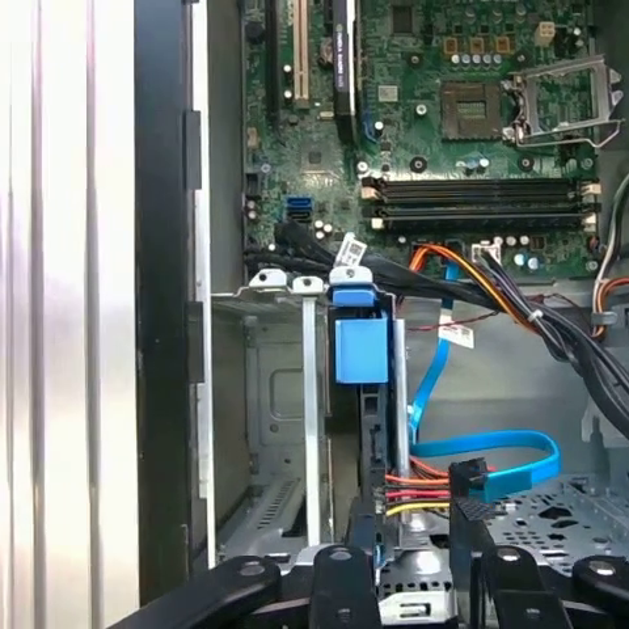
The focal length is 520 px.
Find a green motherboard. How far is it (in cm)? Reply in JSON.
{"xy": [409, 160], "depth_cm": 35.9}
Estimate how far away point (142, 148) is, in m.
0.197
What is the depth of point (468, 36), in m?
0.364
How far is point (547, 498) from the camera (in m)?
0.347
